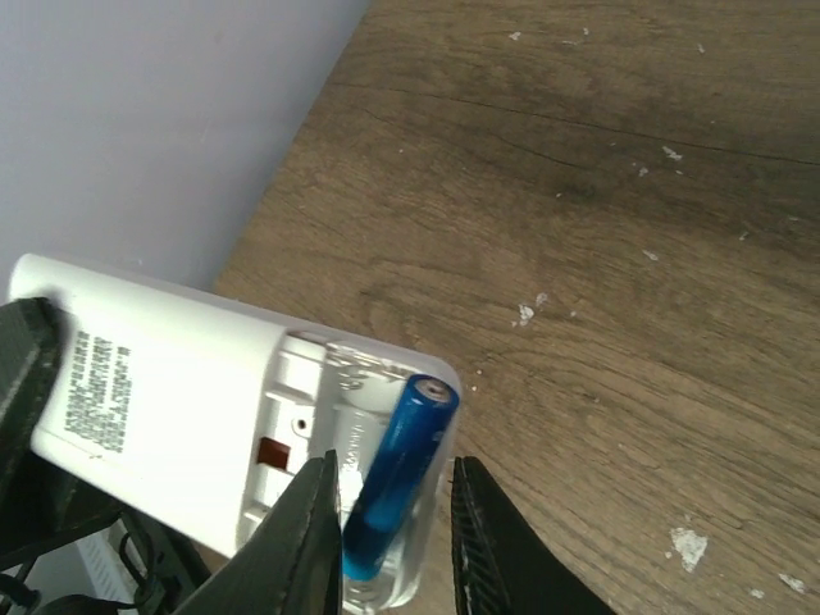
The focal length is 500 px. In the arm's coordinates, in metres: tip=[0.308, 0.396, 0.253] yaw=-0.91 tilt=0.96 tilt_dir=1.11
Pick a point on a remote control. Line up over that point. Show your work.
Remote control: pixel (155, 386)
Going straight down, the gripper lands at: (415, 487)
Gap right in the picture ≈ -0.053 m
Gap up in the picture ≈ 0.021 m
Picture right, in the arm's axes = (cos(yaw), sin(yaw)) = (cos(-0.91), sin(-0.91)) = (0.614, -0.790)
Picture up, in the arm's axes = (-sin(yaw), cos(yaw)) = (0.790, 0.614)
Move = gap right × picture right + gap up × picture up = -0.053 × (0.614, -0.790) + 0.021 × (0.790, 0.614) = (-0.016, 0.055) m
Goal = tip + move = (0.308, 0.396) + (-0.016, 0.055) = (0.292, 0.451) m
Length of the move = √((-0.016)² + 0.055²) = 0.057 m
Lined up to begin with (within 0.02 m)? 0.057 ≥ 0.02, so no
